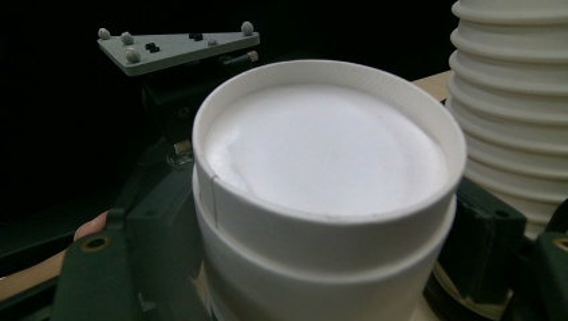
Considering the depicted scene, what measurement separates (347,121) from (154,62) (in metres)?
0.097

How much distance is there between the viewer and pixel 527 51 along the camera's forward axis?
10.7 cm

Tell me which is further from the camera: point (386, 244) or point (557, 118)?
point (557, 118)

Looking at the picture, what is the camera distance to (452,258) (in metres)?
0.081

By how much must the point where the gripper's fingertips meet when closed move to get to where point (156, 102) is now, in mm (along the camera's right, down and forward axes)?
(-67, -33, 21)

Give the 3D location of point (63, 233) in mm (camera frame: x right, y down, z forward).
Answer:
(-273, 91, 359)

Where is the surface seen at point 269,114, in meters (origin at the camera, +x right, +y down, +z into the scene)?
(-0.004, -0.013, 0.082)

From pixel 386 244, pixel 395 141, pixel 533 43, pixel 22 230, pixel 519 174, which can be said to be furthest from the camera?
pixel 22 230

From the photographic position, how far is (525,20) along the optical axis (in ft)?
0.338

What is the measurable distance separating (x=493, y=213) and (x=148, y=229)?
8.1 cm

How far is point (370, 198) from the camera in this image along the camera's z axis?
0.064 m

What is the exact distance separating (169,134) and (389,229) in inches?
4.88

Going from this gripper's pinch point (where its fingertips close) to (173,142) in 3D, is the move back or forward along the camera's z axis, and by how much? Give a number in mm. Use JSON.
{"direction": "forward", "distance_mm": 38}

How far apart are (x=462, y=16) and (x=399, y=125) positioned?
86mm

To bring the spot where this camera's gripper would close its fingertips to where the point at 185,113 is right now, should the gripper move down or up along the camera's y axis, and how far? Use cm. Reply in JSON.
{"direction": "up", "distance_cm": 3.0}

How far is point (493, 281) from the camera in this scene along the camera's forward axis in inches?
2.88

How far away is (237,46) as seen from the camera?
0.144 meters

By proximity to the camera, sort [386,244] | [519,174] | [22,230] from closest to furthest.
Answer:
1. [386,244]
2. [519,174]
3. [22,230]

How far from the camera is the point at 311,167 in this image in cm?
7.0

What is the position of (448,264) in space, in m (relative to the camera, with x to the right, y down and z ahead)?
(0.047, 0.030, 0.082)

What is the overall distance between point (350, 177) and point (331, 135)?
1.4 centimetres

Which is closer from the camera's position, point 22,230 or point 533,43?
point 533,43

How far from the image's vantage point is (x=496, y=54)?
0.378ft

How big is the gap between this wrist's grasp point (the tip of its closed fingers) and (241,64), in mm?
77

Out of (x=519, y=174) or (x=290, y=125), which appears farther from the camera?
(x=519, y=174)

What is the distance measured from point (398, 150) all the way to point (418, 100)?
0.062ft

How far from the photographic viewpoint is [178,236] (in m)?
0.069
